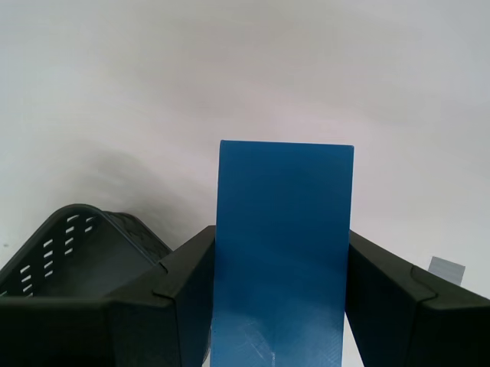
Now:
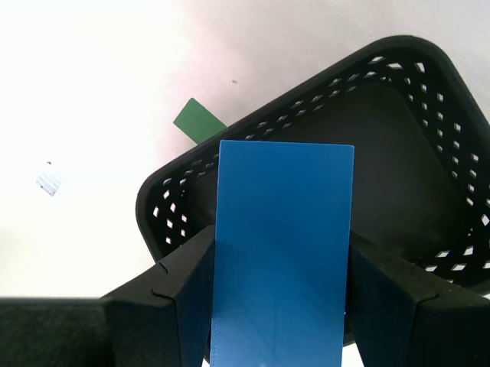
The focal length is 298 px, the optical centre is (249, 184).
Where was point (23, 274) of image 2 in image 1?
out of view
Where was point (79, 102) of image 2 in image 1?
out of view
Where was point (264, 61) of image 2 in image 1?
[25, 231]
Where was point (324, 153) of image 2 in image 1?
moved
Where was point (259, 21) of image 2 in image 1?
[11, 199]
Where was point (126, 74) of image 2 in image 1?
out of view
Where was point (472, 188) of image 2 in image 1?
hidden
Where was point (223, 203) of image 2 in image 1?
moved
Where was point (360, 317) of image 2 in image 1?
on the gripper
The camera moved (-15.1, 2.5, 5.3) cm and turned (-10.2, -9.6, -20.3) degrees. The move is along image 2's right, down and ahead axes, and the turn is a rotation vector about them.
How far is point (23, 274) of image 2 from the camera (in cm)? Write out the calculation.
Match in image 1: out of view, so can't triangulate
Depth ≈ 28.9 cm
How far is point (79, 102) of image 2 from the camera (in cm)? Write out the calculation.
Match in image 1: out of view, so can't triangulate
Depth ≈ 26.3 cm
